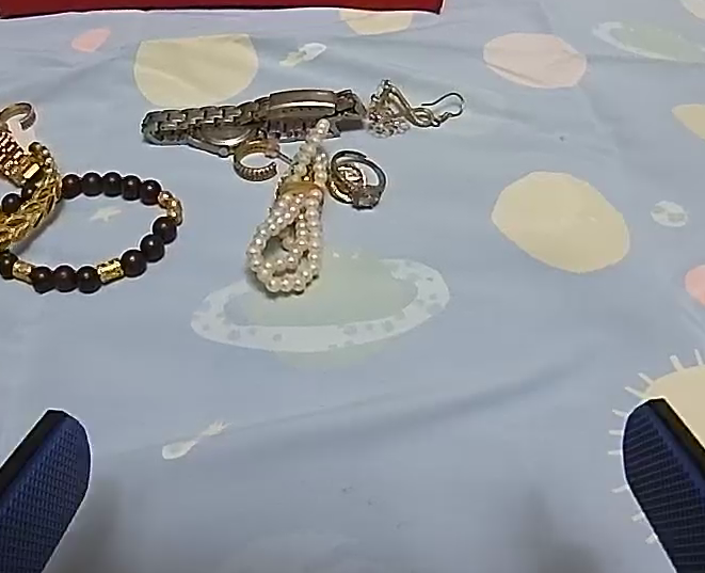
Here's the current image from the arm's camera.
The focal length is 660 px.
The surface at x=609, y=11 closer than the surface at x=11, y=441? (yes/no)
no
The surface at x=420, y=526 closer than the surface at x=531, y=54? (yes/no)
yes
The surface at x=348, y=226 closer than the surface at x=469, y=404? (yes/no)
no
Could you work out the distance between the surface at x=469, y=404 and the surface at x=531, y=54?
about 7.1 inches
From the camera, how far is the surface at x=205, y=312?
about 7.5 inches
